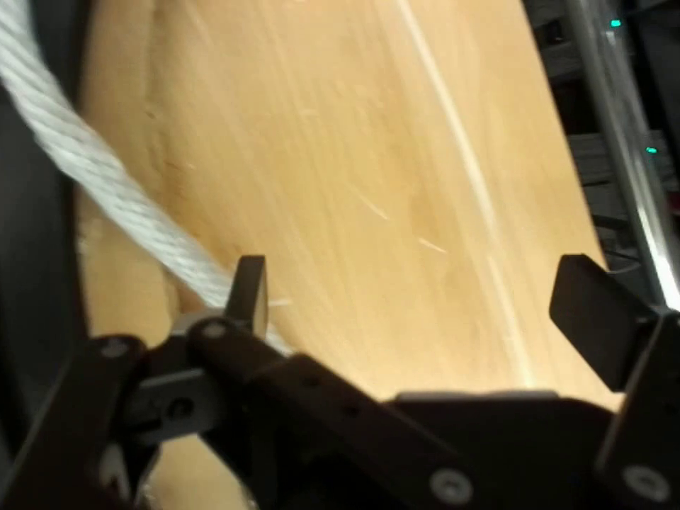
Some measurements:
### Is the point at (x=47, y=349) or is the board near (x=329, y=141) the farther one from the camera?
The board near (x=329, y=141), by depth.

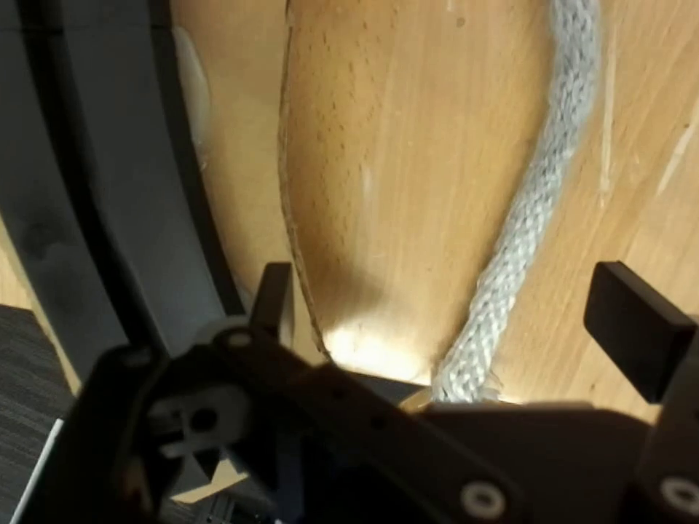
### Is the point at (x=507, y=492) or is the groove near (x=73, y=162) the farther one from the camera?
The groove near (x=73, y=162), by depth.

